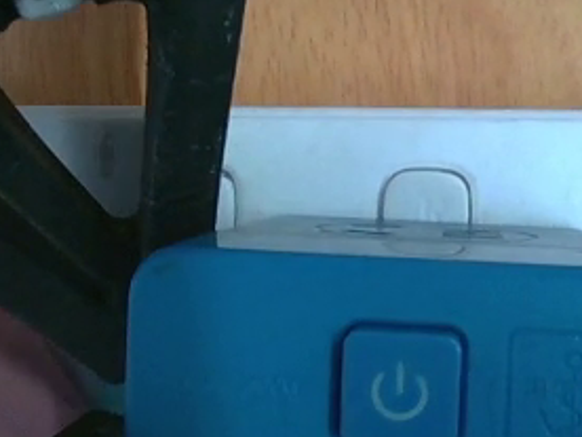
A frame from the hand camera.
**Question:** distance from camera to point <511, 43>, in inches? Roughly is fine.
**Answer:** I'd estimate 7 in.

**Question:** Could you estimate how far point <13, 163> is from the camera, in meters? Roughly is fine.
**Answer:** 0.13 m from the camera.

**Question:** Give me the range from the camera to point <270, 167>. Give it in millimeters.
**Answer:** Depth: 148 mm.

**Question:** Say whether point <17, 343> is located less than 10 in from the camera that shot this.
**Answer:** Yes.

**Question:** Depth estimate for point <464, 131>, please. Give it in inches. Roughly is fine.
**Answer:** Its depth is about 6 in.

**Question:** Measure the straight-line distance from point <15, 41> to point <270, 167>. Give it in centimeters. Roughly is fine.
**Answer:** I get 8 cm.

